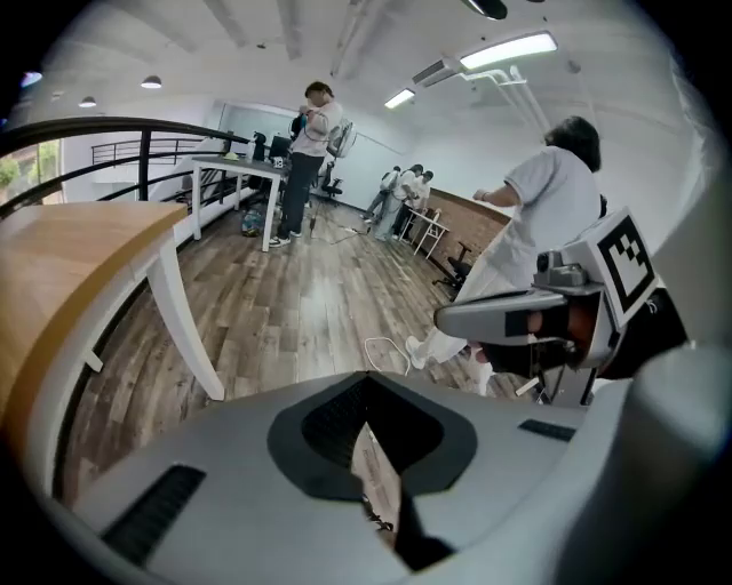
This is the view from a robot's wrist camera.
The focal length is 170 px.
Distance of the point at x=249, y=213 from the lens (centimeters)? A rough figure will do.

Around 151 cm.

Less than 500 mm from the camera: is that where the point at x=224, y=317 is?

No

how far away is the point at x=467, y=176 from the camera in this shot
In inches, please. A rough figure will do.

106 in from the camera.

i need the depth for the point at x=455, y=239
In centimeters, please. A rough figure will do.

Depth: 306 cm.

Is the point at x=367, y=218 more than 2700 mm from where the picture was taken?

Yes

